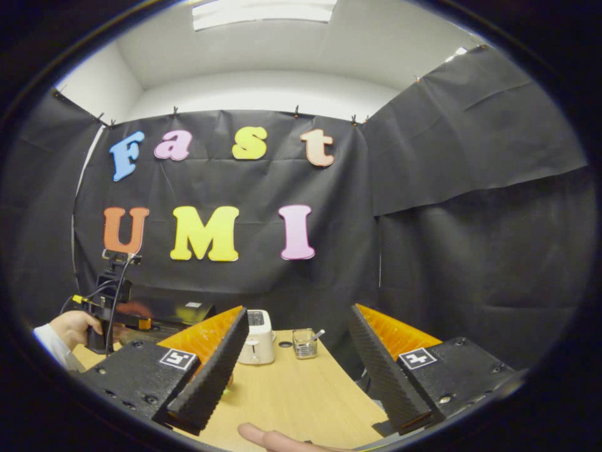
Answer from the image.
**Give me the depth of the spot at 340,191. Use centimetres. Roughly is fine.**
114

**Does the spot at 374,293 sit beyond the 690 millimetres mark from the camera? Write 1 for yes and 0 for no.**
1

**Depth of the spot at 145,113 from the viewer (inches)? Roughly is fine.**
37

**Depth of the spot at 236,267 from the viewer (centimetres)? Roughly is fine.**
97

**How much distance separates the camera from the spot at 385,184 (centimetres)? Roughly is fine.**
103

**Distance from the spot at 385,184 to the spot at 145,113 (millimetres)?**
1761

